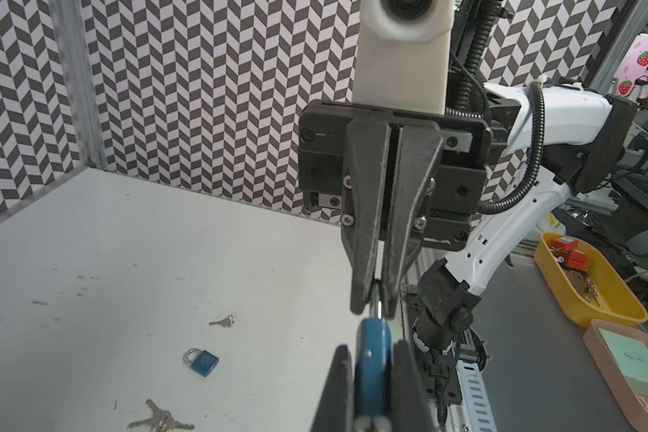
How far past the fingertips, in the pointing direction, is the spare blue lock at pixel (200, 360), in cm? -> ~22.0 cm
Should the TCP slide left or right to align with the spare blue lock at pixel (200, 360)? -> left
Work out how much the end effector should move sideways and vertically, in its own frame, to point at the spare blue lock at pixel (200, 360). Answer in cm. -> 21.6 cm to the left / 30.2 cm down
